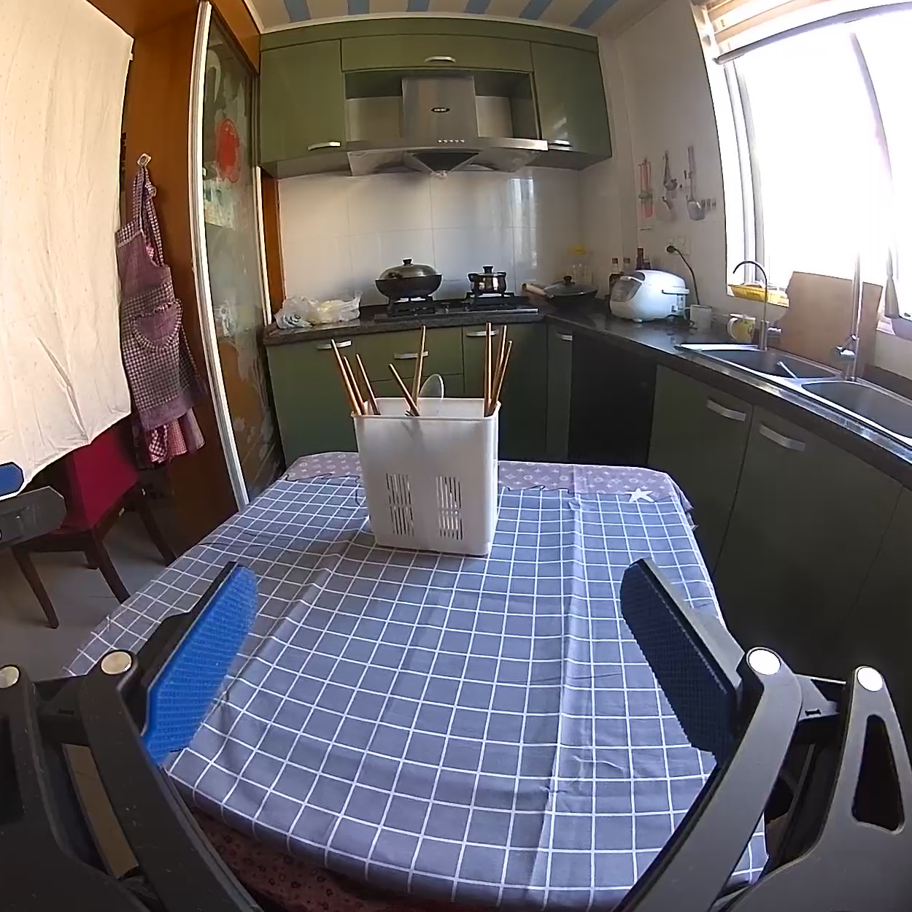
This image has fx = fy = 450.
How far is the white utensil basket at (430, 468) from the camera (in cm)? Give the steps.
Real size ≈ 16.3 cm
Opposite edges: (423, 549), (427, 398)
Size in pixels = sqrt((427 - 423)^2 + (549 - 398)^2) = 151 px
Distance from the camera = focal length * real size / size in pixels = 450 * 16.3 / 151 = 48.6 cm
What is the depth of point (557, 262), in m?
2.38
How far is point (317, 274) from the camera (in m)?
2.26
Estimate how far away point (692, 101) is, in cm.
121.4
